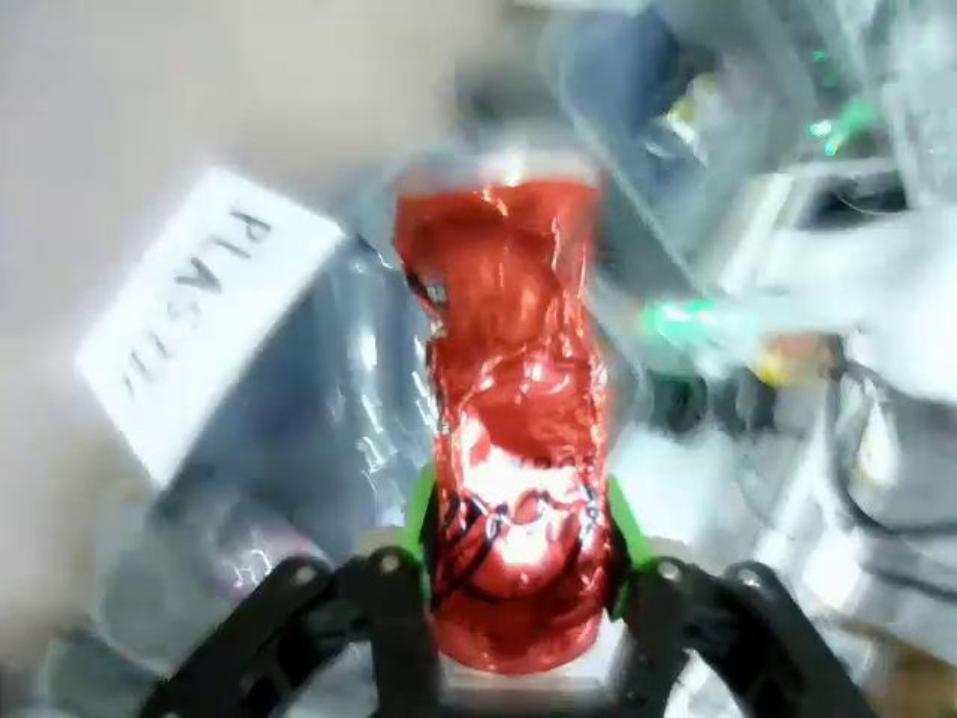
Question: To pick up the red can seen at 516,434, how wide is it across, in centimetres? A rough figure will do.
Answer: 4 centimetres.

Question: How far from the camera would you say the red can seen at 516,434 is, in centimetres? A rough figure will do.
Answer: 12 centimetres.

